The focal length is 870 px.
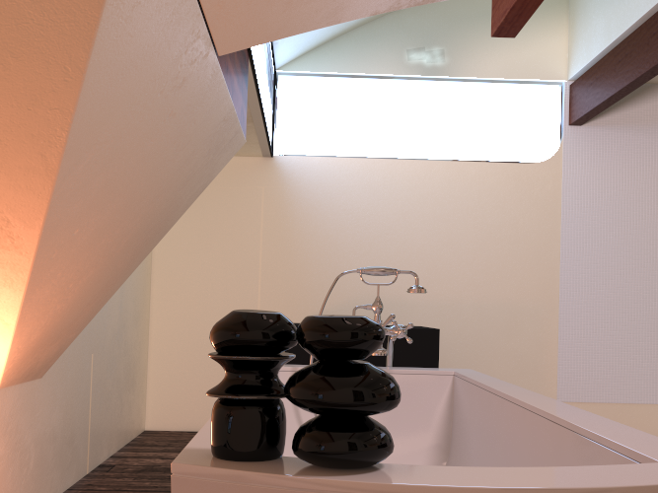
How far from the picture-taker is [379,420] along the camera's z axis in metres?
3.05

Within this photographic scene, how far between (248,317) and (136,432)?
473 centimetres

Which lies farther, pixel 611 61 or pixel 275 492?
pixel 611 61

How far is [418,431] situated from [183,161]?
1.24m

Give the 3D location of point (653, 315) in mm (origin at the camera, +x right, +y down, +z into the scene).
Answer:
(2266, 480, 6073)

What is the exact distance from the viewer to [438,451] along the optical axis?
3022 mm

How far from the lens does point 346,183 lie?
6096mm

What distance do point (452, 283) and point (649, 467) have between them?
487cm

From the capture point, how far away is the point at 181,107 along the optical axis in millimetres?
2494

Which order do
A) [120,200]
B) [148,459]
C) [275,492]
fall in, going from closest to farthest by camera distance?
[275,492], [120,200], [148,459]

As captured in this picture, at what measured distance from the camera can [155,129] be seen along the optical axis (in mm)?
2431

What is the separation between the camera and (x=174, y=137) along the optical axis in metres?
2.65

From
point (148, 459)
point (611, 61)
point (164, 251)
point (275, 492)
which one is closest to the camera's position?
point (275, 492)

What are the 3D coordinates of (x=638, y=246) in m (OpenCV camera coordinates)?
(2.17, 0.00, 6.11)

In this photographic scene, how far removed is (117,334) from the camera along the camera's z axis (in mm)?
4983

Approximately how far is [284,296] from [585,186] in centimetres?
224

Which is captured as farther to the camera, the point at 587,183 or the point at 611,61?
the point at 587,183

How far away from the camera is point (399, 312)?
6029 mm

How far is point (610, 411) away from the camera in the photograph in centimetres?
603

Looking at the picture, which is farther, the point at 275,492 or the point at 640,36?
the point at 640,36

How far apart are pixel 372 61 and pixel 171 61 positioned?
4204mm

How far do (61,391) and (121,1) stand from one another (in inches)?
101

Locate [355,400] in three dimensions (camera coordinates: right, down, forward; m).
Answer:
(0.03, 0.19, 1.09)
